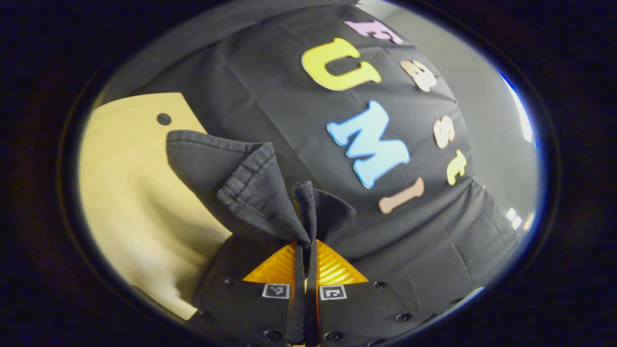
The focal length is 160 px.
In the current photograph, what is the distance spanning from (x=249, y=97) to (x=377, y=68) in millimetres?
499

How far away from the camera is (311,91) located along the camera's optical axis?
0.444 m

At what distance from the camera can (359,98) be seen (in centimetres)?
47.0

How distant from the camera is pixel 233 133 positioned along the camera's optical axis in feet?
1.565

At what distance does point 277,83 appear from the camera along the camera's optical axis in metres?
0.415

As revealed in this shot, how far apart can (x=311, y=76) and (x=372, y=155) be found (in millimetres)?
416

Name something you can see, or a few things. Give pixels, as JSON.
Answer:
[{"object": "pale yellow wooden table", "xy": [130, 193]}, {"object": "dark charcoal denim jeans", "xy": [231, 178]}]

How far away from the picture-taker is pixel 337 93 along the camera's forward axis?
456mm

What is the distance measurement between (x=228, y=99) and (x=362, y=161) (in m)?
0.569

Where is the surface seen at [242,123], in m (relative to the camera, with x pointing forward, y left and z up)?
(0.466, 0.223, 0.209)

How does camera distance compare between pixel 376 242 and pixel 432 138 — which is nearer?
pixel 432 138

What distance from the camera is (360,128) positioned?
52.3cm

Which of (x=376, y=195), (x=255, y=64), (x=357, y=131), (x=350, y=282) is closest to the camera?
(x=350, y=282)

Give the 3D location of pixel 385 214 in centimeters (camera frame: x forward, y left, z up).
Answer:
(79.1, -45.5, -24.8)

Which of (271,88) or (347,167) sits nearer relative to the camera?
(271,88)

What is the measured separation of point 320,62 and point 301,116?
24.1 centimetres

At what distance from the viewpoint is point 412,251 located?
66.2 centimetres

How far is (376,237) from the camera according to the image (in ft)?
2.650
